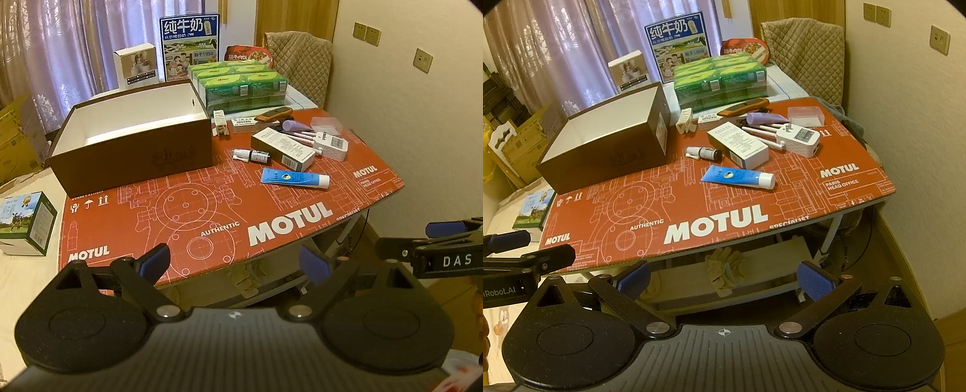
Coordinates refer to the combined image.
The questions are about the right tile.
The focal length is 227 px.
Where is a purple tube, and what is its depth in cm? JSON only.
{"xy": [760, 119], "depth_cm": 49.3}
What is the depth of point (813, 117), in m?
0.512
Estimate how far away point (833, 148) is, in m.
0.441
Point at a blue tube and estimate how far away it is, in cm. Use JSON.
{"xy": [738, 176], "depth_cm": 41.8}
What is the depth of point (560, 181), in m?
0.479
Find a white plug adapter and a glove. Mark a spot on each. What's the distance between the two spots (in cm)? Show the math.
White plug adapter: at (798, 140), depth ≈ 42.5 cm
Glove: at (724, 268), depth ≈ 69.8 cm
Gap in the image plane ≈ 35.9 cm
Depth gap = 69.8 - 42.5 = 27.3 cm
Total distance = √(gap in the image plane² + depth gap²) = √(35.9² + 27.3²) = 45.1 cm
